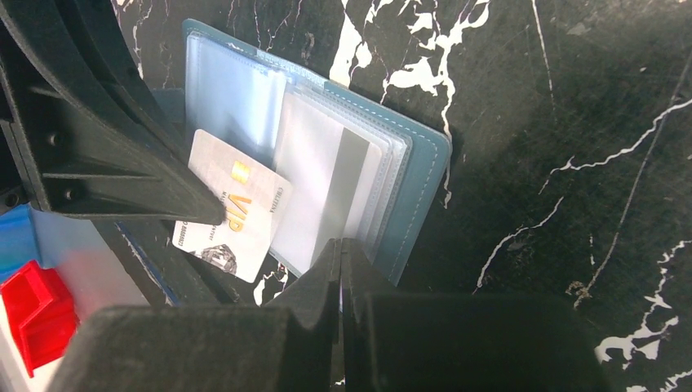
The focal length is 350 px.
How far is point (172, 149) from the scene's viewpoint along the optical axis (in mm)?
175

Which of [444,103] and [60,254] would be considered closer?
[444,103]

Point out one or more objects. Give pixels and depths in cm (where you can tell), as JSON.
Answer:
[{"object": "clear sleeves", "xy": [315, 175]}, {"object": "whitish credit card", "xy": [236, 208], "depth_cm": 18.2}]

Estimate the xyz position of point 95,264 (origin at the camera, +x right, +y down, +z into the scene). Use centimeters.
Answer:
(-34.0, 8.8, 47.5)

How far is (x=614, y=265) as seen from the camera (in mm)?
101

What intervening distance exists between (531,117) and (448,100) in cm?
2.7

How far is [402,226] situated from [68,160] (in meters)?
0.159

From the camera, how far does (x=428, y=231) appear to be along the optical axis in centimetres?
13.7

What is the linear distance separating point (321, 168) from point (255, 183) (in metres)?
0.041

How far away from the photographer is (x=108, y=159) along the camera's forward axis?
167 mm

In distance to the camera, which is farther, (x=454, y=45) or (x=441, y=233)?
(x=441, y=233)

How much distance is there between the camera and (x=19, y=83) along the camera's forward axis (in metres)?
0.138

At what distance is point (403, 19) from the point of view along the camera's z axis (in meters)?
0.119

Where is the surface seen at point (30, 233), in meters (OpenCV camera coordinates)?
(-0.630, 0.068, 0.697)

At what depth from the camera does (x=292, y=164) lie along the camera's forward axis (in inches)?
6.25

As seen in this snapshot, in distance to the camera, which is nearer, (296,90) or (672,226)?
(672,226)

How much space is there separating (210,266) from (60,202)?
4.50 inches

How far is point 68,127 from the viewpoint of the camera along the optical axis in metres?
0.159
